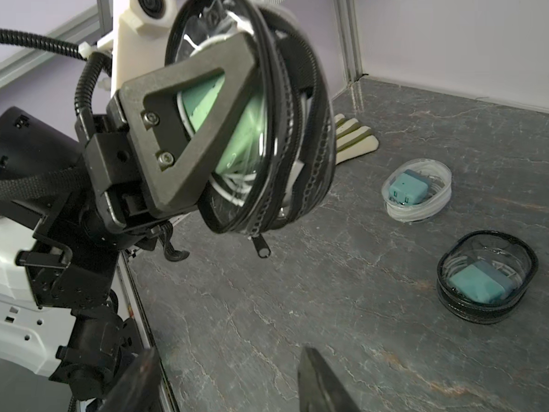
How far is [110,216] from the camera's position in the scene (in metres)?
0.14

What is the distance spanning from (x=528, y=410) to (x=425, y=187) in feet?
0.86

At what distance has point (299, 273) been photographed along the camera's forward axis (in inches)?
19.67

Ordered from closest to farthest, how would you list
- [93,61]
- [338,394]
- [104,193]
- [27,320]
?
1. [338,394]
2. [104,193]
3. [93,61]
4. [27,320]

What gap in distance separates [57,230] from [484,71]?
0.73m

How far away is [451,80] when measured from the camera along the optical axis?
68.5 cm

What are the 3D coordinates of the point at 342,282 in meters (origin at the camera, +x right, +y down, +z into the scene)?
(0.092, 0.101, 0.472)

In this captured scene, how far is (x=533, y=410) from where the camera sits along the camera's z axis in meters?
0.34

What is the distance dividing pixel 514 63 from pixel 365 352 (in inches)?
20.47

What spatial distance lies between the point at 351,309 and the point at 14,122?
0.42 metres

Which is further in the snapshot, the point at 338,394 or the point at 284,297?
the point at 284,297

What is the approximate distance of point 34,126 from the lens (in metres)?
0.19

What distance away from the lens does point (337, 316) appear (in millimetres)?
442

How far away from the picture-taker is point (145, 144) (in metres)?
0.14

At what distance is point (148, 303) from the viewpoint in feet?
1.77

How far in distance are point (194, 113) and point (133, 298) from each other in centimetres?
51.6

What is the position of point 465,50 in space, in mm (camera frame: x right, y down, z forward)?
(347, -271, 631)

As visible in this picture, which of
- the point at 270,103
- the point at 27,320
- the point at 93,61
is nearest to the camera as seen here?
the point at 270,103

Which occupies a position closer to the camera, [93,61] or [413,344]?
[93,61]

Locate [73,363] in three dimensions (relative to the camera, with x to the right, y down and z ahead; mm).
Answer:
(-225, 164, 323)

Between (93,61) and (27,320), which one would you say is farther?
(27,320)

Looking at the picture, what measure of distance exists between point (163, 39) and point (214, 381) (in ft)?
1.33

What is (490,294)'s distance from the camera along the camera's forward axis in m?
0.38
